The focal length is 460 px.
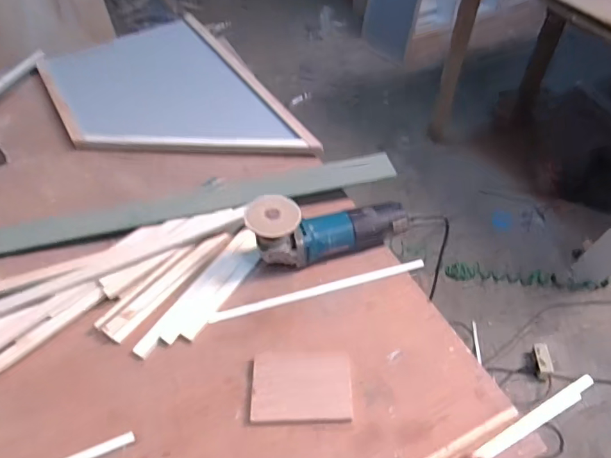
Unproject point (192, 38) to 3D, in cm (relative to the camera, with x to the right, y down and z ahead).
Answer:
(-29.0, -49.3, 118.8)

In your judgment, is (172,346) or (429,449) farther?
(172,346)

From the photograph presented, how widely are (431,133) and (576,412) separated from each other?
1426 mm

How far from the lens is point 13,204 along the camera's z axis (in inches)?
33.56

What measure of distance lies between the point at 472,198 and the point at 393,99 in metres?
0.727

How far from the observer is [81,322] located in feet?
2.200

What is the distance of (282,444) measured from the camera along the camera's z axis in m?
0.559

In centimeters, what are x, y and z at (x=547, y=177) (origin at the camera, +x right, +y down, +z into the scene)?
(110.1, -23.7, 203.6)

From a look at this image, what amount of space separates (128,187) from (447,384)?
25.34 inches

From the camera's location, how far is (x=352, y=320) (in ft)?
2.208

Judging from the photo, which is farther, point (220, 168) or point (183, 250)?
point (220, 168)

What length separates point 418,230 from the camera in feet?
6.181

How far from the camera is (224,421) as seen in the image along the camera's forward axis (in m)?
0.578

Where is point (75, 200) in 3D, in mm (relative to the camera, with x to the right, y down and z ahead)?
(-419, -52, 851)

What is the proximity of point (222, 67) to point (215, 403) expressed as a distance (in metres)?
0.799

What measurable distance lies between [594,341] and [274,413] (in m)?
1.511

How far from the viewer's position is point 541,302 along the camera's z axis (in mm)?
1681

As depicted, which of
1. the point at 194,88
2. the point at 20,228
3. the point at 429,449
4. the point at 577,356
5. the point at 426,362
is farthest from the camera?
the point at 577,356

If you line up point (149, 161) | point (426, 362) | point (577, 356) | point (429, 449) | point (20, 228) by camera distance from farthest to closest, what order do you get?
1. point (577, 356)
2. point (149, 161)
3. point (20, 228)
4. point (426, 362)
5. point (429, 449)

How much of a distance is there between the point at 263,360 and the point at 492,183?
1.827m

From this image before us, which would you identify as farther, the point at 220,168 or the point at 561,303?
the point at 561,303

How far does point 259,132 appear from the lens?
948 millimetres

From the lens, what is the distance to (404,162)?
2.377 meters
